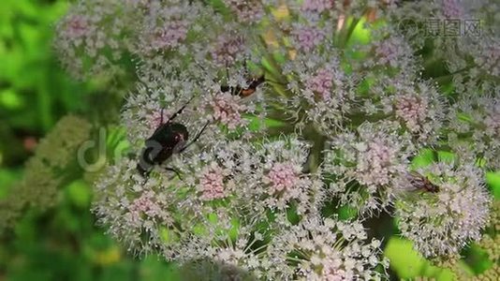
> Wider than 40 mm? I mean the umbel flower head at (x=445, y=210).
no
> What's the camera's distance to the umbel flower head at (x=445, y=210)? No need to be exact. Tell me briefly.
Its depth is about 302 mm.
